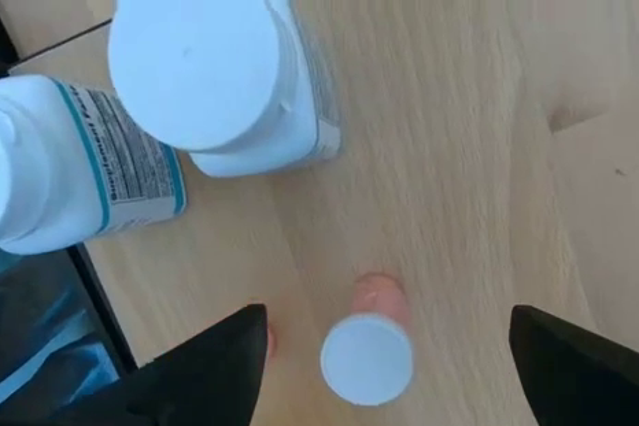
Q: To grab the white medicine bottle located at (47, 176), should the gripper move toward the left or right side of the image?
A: left
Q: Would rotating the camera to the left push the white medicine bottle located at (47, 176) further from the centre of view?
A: no
